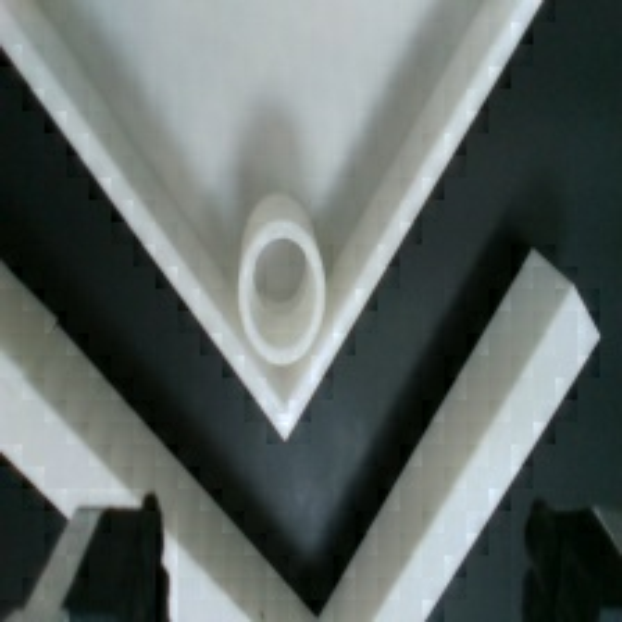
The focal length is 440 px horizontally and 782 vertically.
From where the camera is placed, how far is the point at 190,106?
0.559 feet

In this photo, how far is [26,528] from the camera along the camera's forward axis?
0.20 m

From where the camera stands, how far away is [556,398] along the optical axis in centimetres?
18.9

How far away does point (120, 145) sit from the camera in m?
0.16

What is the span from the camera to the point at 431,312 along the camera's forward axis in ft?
0.67

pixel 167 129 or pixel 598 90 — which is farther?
pixel 598 90

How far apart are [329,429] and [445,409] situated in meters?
0.06

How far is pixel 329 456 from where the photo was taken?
0.21 meters

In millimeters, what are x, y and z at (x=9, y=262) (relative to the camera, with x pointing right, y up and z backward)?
(-123, 10, -176)

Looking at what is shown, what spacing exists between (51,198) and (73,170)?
11 millimetres

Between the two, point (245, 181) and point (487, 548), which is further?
point (487, 548)

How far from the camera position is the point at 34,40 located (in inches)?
5.52

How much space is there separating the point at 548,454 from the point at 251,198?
6.65 inches

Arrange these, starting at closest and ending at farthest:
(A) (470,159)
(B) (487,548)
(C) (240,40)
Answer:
1. (C) (240,40)
2. (A) (470,159)
3. (B) (487,548)

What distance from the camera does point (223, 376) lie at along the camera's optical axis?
0.20 meters

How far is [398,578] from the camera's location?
0.650 feet

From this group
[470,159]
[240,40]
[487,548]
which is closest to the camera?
[240,40]

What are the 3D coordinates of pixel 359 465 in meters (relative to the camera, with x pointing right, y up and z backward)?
(0.022, -0.044, -0.215)

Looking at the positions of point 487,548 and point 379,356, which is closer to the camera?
point 379,356

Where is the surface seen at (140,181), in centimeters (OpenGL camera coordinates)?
(-6.3, 2.5, -15.8)

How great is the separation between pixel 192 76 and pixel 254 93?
23 mm

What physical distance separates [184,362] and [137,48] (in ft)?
0.24

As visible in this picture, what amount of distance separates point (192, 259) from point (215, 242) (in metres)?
0.02
